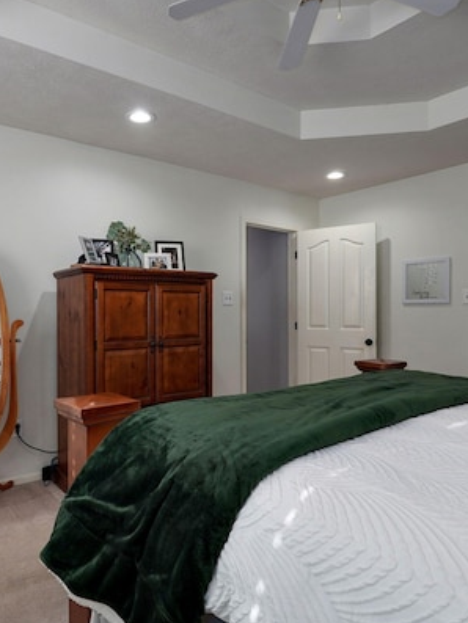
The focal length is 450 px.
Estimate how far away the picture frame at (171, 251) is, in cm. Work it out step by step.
Edges: (155, 251), (184, 251)
Real size: about 23.8 cm
Apparent size = 184 - 155 = 29 px
Depth = focal length * real size / apparent size = 450 * 23.8 / 29 = 369.3 cm
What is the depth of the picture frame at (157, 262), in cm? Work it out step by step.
Edges: (142, 260), (171, 261)
Real size: about 21.6 cm
Apparent size = sqrt((171 - 142)^2 + (261 - 260)^2) = 29 px
Depth = focal length * real size / apparent size = 450 * 21.6 / 29 = 335.2 cm
